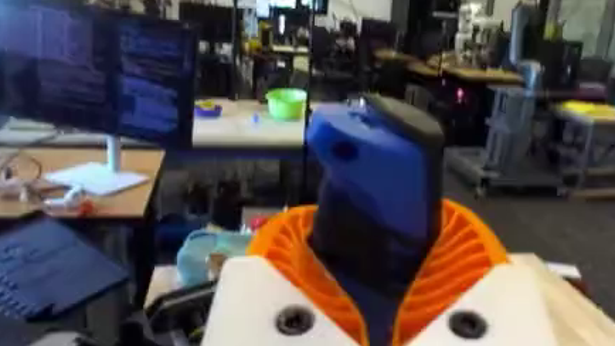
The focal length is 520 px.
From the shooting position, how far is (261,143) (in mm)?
2179

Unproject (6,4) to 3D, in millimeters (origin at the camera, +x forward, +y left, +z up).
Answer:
(1530, 823, 463)

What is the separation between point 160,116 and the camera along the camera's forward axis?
60.06 inches

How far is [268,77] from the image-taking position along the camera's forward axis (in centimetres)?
402.5

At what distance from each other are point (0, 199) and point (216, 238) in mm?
860

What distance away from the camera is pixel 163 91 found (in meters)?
1.50

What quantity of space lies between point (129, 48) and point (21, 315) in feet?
2.77

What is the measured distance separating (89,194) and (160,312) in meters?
1.38

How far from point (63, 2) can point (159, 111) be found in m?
0.38

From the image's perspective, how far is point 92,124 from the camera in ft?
5.18

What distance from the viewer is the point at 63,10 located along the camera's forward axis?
4.915ft

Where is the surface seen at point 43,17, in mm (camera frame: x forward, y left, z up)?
(1517, 721, 427)

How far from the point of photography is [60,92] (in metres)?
1.57

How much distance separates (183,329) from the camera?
0.34 meters

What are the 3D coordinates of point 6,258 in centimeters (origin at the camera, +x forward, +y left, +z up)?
(101.8, 55.0, -15.9)

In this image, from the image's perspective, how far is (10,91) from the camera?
160.7 cm
